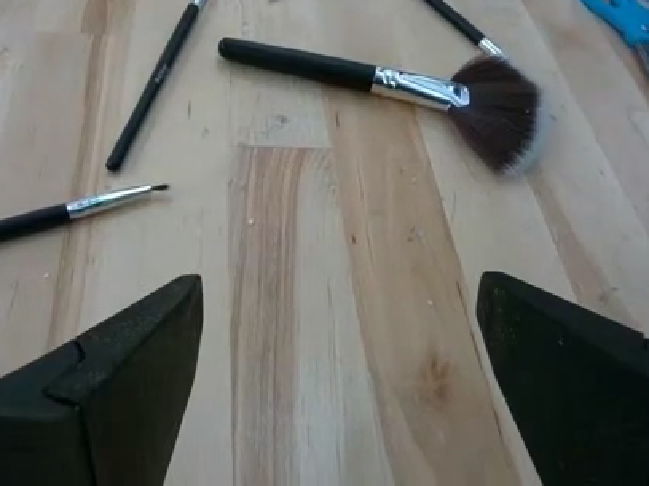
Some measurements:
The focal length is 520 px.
**Is the fluffy black brush located at 506,107 on the gripper's line, within 40 mm? Answer yes or no.**
no

**How far away along the pointing direction is the fluffy black brush located at 506,107 from the gripper fingertips? Use mm.**
To be level with the fluffy black brush located at 506,107, the gripper must still advance 131 mm.

